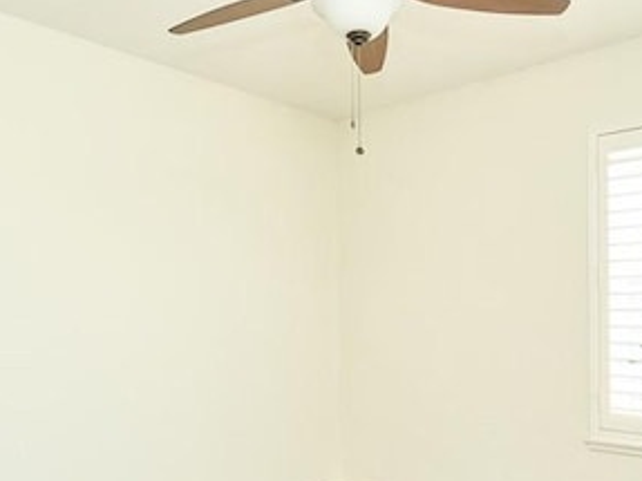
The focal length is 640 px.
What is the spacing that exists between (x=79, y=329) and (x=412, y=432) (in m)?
2.10

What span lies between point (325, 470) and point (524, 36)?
2.95 m

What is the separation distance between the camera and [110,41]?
3336 mm

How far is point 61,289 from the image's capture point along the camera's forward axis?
10.2ft

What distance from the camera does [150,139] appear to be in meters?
3.54

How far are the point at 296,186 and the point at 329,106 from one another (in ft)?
1.86

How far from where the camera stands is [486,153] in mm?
3769

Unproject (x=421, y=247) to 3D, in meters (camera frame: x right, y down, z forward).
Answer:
(0.65, 0.05, 4.05)

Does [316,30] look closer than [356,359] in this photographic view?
Yes

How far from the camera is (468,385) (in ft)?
12.2

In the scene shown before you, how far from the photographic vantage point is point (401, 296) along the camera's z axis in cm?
413

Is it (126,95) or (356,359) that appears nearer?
(126,95)

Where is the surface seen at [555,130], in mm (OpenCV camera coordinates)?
(1274, -580, 3471)

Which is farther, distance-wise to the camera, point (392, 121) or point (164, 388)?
point (392, 121)

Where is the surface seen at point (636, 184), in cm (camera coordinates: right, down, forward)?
(157, -27, 314)

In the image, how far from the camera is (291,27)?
10.4ft

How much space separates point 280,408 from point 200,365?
69 centimetres

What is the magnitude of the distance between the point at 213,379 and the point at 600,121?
2.53 meters

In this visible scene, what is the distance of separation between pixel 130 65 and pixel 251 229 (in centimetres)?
112

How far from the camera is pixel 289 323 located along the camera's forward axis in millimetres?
4168

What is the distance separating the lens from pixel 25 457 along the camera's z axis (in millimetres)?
2907
